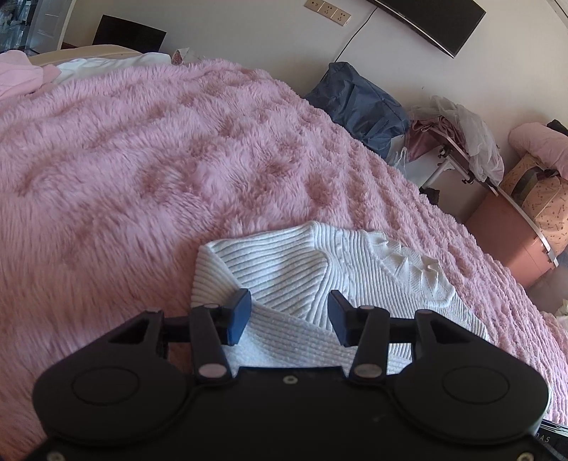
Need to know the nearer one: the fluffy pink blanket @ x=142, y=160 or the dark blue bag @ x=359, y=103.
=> The fluffy pink blanket
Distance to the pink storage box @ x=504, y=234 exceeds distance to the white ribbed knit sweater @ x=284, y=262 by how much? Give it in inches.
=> 36.1 inches
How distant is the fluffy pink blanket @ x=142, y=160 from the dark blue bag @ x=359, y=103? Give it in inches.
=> 48.3 inches
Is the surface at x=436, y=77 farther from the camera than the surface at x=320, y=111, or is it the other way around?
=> The surface at x=436, y=77
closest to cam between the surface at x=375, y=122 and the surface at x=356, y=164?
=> The surface at x=356, y=164
